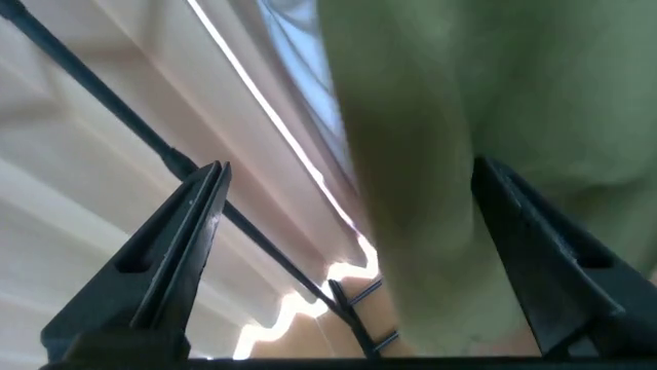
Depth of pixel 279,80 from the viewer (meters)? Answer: It's 0.652 m away.
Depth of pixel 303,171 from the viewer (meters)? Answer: It's 0.829 m away.
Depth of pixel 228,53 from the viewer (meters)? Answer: It's 0.595 m away.
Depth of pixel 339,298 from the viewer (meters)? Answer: It's 1.171 m away.
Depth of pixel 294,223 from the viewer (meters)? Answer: It's 1.034 m away.
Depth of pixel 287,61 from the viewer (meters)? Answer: It's 0.645 m away.
